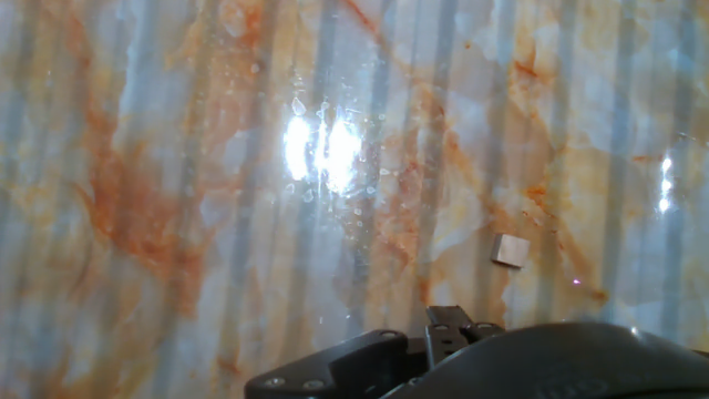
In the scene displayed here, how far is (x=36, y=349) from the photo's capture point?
0.369 meters

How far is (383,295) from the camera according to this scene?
37.0 centimetres

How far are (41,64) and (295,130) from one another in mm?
201

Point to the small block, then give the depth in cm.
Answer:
[510,252], 35.1 cm

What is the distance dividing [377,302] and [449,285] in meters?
0.055

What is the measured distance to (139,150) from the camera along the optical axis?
14.92 inches

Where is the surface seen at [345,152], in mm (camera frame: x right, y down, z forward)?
(-12, -37, 377)

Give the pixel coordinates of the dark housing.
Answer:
(465, 360)

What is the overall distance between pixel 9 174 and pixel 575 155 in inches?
16.74

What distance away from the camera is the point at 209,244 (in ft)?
1.225

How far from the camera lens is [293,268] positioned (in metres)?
0.372

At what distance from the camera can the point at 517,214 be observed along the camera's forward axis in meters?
0.373

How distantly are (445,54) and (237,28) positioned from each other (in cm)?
16.0

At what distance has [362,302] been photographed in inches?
14.54

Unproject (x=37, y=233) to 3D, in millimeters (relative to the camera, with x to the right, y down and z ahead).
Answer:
(-242, 24, 375)

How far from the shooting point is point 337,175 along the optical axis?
1.234 feet
